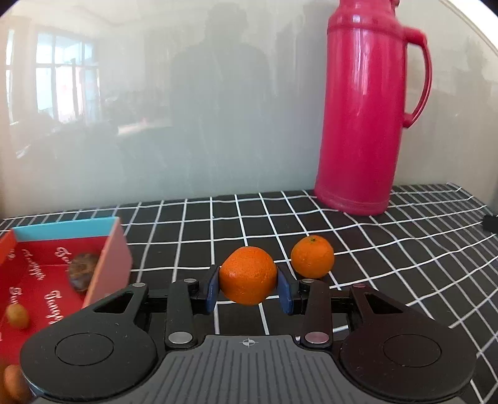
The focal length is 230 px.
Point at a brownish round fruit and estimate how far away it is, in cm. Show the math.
Location: (312, 257)
Edges: (298, 241), (327, 272)
Size in the image = √((327 - 298)² + (272 - 241)²) = 42 px
True size ≈ 4.0 cm
Distance = focal length × true size / size in the image = 230 × 4.0 / 42 = 21.9 cm
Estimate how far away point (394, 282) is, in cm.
20.3
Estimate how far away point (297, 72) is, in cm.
32.3
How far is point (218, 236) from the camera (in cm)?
27.8
